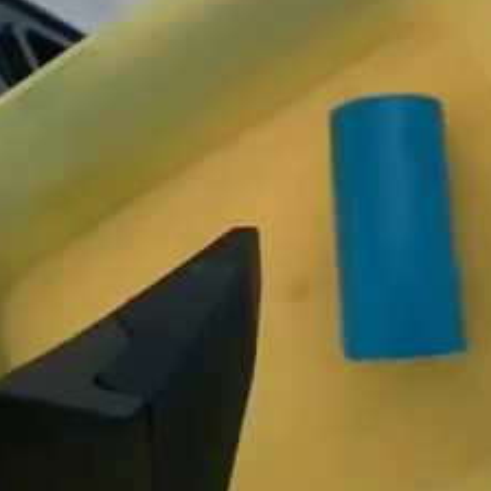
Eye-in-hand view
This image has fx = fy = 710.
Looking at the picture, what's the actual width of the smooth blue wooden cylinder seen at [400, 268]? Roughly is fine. It measures about 3 centimetres.
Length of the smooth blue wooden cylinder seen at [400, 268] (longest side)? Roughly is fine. It's 6 centimetres long.
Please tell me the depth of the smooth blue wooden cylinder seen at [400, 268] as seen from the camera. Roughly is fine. Roughly 16 centimetres.
